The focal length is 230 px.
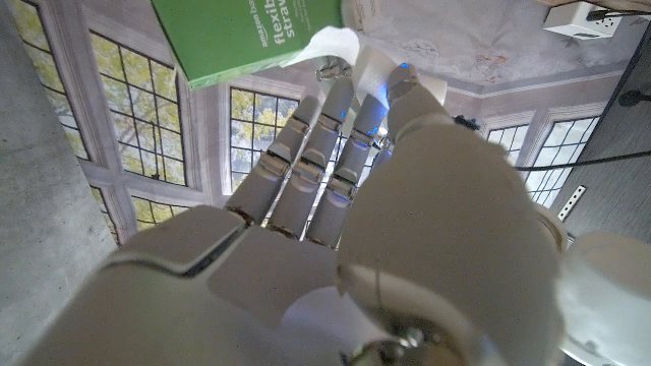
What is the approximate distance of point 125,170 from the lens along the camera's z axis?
0.608m

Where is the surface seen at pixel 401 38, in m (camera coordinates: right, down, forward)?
(0.173, -0.342, 0.549)

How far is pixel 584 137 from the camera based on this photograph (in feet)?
2.439

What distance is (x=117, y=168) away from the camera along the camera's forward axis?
605mm

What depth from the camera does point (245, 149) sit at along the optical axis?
23.55 inches

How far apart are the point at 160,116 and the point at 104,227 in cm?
64.9

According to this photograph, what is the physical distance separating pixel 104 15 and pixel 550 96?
3.766ft

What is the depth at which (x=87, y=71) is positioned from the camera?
0.498 meters

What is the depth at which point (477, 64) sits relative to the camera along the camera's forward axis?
0.615 meters

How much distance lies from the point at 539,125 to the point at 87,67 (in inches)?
47.82

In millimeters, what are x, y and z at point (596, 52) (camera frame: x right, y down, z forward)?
(761, -365, 646)

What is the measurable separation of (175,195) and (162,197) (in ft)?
0.130

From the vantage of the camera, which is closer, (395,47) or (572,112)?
(395,47)

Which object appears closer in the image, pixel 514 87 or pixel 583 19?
pixel 583 19

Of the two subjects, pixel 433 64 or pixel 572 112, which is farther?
pixel 572 112

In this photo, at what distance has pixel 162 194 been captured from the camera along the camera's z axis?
25.26 inches

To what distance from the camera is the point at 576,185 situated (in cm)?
155.9

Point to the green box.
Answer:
(245,36)
